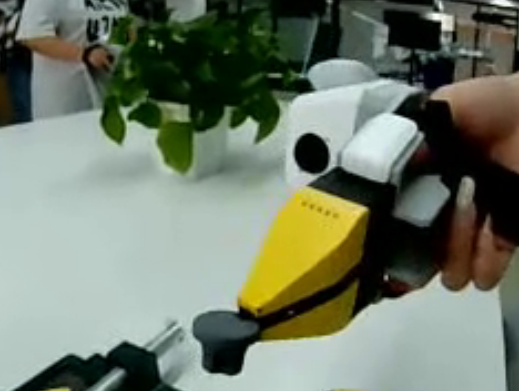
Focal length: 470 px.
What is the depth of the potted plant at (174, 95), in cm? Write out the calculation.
Physical size ≈ 27.9 cm
Edges: (107, 95), (273, 95)
Size in the image = 273 - 107 = 166 px
Distance = focal length × physical size / size in the image = 470 × 27.9 / 166 = 79.0 cm
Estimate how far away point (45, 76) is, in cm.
152.7
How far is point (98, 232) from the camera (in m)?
0.579
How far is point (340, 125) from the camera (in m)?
0.230
